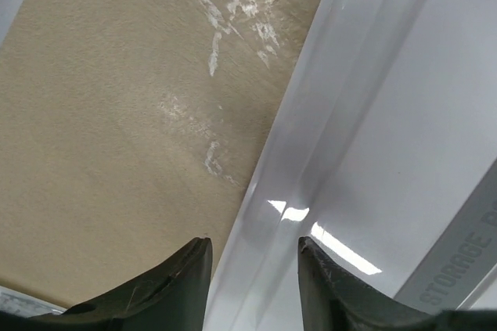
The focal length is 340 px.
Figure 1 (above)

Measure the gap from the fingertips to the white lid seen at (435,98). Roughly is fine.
Looks like 10 centimetres.
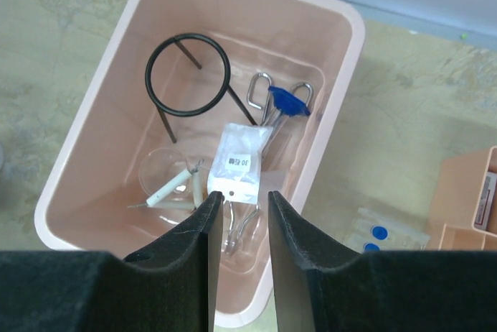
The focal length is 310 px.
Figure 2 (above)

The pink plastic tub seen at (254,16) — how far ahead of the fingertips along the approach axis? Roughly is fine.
24 centimetres from the fingertips.
